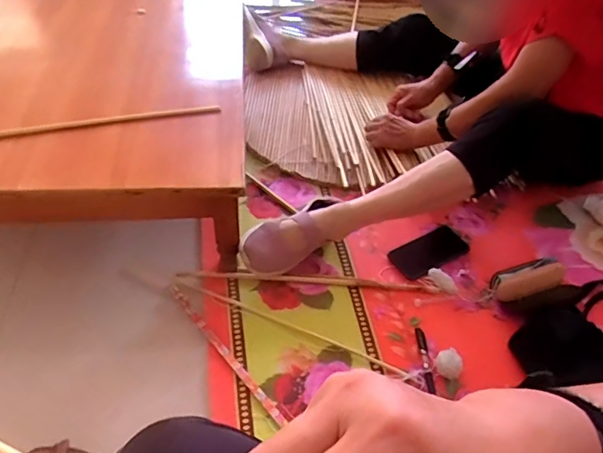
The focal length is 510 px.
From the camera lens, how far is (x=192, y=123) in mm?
884

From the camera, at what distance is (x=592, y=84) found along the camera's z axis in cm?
97.7

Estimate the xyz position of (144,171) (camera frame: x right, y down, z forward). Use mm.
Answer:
(-249, -87, 815)

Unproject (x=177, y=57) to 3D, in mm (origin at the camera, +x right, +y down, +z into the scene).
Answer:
(-245, -334, 1015)

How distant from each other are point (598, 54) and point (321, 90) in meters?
0.64

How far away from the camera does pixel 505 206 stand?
1.09m

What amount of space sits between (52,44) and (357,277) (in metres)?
0.78

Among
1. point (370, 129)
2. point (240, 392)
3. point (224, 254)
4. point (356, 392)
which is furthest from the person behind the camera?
point (370, 129)

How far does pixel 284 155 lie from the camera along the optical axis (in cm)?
115.1

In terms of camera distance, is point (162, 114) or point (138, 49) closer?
point (162, 114)

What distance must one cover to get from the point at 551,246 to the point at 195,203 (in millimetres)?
741

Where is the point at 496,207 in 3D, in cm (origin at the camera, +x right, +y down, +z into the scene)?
(41.3, -4.0, 107.6)

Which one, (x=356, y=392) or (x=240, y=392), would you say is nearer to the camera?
(x=356, y=392)

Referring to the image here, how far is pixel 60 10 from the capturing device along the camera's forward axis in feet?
3.69

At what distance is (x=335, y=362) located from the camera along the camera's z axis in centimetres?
83.9

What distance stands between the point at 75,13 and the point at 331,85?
2.028 feet

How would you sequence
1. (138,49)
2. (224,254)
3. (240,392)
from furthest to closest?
(138,49), (224,254), (240,392)

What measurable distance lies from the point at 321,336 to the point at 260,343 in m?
0.10

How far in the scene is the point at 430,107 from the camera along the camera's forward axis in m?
1.27

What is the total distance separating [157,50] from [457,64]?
67.7 cm

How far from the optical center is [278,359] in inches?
33.26

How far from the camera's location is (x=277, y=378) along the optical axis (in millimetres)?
822

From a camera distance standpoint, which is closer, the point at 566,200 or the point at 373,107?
the point at 566,200
